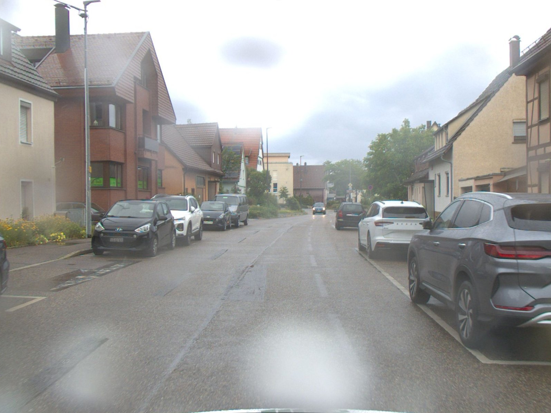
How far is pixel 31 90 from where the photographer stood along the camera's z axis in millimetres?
20600

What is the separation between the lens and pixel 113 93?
2801 centimetres

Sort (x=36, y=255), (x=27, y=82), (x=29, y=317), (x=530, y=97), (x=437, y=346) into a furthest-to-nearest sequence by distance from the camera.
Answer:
(x=27, y=82), (x=530, y=97), (x=36, y=255), (x=29, y=317), (x=437, y=346)

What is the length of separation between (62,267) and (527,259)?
33.4 ft

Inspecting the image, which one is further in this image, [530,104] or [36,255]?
[530,104]

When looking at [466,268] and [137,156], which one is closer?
[466,268]

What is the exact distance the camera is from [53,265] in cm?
1291

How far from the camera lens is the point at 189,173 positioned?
44824 millimetres

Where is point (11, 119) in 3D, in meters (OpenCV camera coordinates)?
(-9.27, -2.91, 19.55)

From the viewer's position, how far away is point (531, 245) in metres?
5.06

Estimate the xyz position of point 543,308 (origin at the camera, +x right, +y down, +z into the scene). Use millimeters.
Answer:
(2525, 919, 5250)

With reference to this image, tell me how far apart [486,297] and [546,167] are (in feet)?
45.1

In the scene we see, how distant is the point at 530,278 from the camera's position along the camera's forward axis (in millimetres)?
4755

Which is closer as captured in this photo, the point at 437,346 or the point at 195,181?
the point at 437,346

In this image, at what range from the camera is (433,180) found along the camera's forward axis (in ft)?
124

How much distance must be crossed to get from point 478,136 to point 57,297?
2644cm

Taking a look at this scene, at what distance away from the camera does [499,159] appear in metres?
30.7

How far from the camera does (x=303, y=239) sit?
24.1 meters

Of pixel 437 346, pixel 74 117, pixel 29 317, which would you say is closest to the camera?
pixel 437 346

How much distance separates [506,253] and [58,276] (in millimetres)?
8781

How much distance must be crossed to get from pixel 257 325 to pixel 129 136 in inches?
1026

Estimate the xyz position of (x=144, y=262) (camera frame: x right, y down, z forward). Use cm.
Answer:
(-330, 133, 1399)

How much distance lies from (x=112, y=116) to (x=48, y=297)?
86.8ft
